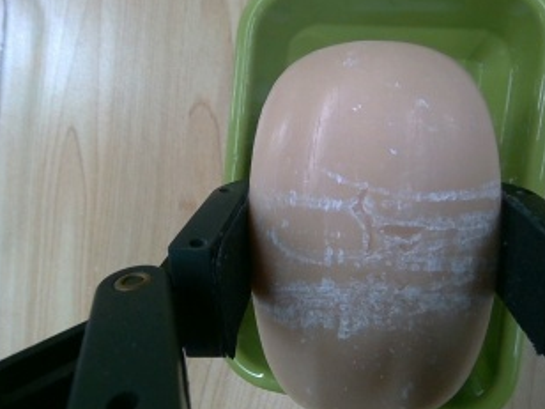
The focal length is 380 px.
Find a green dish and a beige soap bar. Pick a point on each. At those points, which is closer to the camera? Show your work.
Green dish: at (498, 29), depth ≈ 10.7 cm
Beige soap bar: at (376, 170), depth ≈ 6.5 cm
Compare the depths: 6.5 < 10.7
Closer to the camera: beige soap bar
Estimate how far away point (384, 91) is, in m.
0.067
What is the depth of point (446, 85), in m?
0.071
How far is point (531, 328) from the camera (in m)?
0.069
